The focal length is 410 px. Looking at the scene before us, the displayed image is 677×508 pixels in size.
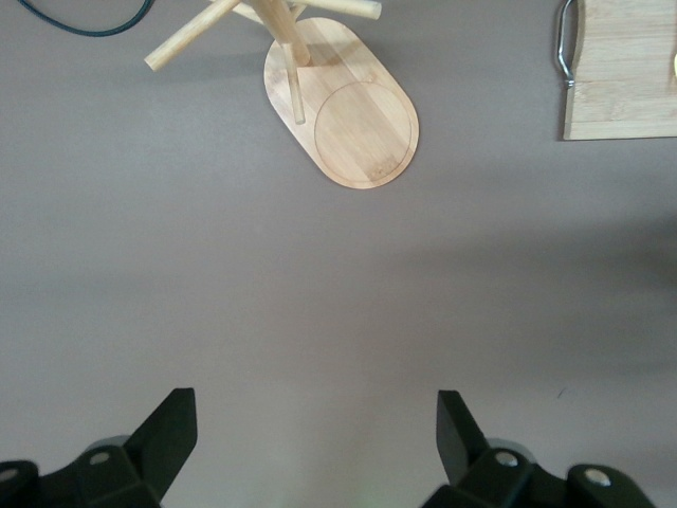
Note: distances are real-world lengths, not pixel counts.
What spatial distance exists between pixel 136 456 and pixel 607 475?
120mm

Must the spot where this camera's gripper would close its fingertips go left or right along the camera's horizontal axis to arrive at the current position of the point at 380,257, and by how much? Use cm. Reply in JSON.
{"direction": "right", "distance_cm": 6.2}

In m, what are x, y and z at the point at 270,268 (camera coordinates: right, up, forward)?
(-0.098, -0.013, 0.565)

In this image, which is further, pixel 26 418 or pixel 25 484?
pixel 26 418

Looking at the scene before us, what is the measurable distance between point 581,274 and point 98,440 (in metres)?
0.762

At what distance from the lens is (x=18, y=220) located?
0.558 m

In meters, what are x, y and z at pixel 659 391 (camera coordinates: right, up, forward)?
(0.465, -0.194, 0.595)

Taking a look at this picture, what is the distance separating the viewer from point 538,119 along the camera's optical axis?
507mm

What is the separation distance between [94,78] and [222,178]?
0.198m

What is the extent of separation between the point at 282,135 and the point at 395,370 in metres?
0.363

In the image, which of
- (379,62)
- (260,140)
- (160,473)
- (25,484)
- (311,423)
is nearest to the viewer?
(25,484)

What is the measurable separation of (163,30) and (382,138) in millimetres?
297

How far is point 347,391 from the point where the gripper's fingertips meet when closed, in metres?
0.466

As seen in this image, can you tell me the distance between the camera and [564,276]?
0.556 meters

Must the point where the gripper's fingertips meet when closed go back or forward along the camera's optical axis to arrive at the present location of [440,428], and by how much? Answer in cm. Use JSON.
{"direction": "back", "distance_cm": 2.0}

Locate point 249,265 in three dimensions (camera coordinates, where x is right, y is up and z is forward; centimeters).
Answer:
(-12.8, -0.9, 56.5)

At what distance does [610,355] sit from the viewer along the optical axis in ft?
1.914

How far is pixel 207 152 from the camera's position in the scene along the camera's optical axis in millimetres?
529

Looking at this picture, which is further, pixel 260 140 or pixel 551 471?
pixel 551 471

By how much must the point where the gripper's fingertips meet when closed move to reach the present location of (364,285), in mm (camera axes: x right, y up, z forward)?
(41, 25, 403)

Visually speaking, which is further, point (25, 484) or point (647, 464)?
point (647, 464)

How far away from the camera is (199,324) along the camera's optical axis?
1.934 ft

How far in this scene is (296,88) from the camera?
382mm

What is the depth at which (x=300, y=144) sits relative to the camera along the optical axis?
1.715ft

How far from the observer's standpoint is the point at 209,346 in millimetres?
598

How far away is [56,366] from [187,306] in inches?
9.21

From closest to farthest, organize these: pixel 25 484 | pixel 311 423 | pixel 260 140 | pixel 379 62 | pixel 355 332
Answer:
pixel 25 484
pixel 379 62
pixel 260 140
pixel 355 332
pixel 311 423
